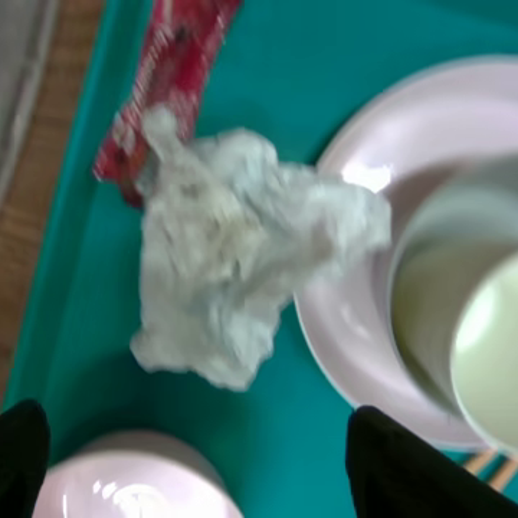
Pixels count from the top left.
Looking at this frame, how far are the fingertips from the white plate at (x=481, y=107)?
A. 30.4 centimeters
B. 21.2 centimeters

B

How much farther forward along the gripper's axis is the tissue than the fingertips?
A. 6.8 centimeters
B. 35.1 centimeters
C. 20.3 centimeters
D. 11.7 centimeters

D

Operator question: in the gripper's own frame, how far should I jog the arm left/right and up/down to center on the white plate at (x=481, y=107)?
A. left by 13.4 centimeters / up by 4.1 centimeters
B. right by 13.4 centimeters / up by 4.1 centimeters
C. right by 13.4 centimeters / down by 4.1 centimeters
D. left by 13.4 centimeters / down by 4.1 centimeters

B

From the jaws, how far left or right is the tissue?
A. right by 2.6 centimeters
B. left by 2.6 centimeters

A

